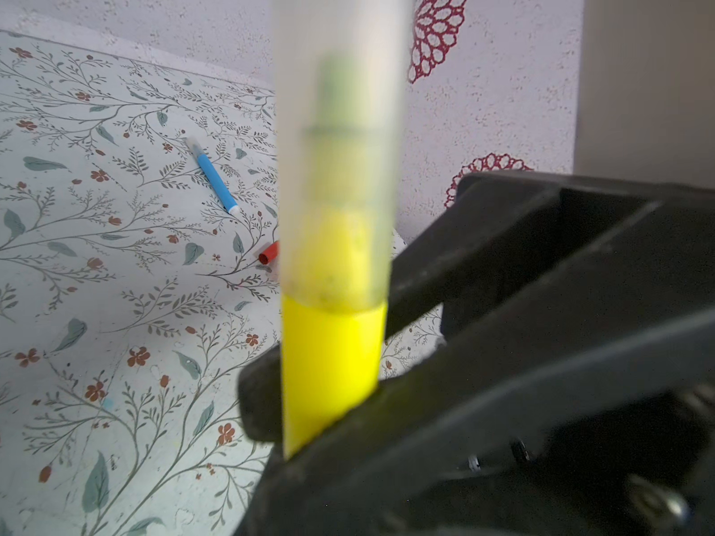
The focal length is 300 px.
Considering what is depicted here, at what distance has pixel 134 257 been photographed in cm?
27.8

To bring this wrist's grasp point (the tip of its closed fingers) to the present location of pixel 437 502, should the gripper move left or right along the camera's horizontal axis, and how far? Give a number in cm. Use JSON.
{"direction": "right", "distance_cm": 2.5}

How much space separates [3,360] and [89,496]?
10.6 cm

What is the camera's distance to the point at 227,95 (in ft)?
1.834

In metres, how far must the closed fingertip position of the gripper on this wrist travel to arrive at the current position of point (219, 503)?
0.199

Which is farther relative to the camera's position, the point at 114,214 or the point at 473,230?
the point at 114,214

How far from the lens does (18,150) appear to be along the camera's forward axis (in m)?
0.260

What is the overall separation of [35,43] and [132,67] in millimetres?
114

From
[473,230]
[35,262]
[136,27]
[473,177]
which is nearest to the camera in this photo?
[473,230]

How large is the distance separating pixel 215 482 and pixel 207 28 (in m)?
0.675

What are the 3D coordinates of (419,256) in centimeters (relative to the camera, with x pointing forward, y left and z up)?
(6.8, -1.3, 0.2)

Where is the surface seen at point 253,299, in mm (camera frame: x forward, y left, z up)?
(341, 124, -35)

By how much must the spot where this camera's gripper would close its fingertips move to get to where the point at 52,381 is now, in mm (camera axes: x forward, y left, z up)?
(100, 208, -27)

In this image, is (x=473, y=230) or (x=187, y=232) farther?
(x=187, y=232)

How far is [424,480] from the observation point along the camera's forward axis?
0.146 ft

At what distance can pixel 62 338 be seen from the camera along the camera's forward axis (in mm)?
211

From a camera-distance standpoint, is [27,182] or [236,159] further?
[236,159]

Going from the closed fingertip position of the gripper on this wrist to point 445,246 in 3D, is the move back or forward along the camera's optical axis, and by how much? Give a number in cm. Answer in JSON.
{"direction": "back", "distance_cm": 2.6}

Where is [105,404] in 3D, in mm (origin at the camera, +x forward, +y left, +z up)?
(207, 189, -96)

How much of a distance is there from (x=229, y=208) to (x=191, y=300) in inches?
5.56

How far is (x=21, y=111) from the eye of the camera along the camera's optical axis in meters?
0.283

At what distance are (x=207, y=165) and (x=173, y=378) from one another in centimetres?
27.8

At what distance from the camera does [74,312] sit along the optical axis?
22.4cm

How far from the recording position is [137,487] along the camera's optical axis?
0.643ft

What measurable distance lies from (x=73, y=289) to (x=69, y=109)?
237 millimetres

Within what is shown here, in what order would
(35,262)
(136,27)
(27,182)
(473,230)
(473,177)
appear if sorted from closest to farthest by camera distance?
1. (473,230)
2. (473,177)
3. (35,262)
4. (27,182)
5. (136,27)

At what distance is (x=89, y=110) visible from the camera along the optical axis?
1.112 feet
